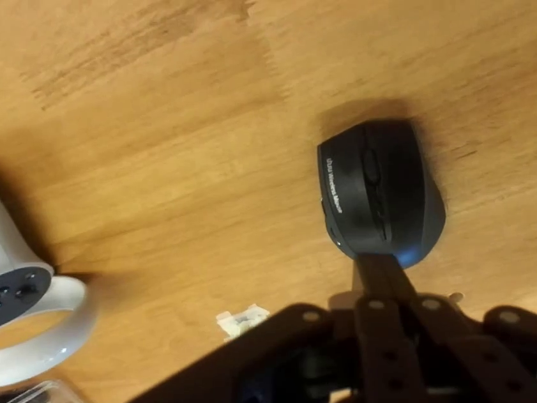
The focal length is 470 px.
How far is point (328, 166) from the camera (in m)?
0.25
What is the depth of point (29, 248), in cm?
31.0
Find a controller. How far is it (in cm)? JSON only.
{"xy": [12, 289], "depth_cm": 31.0}
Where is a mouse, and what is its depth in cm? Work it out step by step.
Pixel: (380, 197)
Opposite edges: (350, 128), (406, 268)
Apparent size = sqrt((406 - 350)^2 + (268 - 128)^2) = 151 px
Actual size: about 8.9 cm
Depth = focal length * actual size / apparent size = 470 * 8.9 / 151 = 27.7 cm
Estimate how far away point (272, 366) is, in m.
0.10
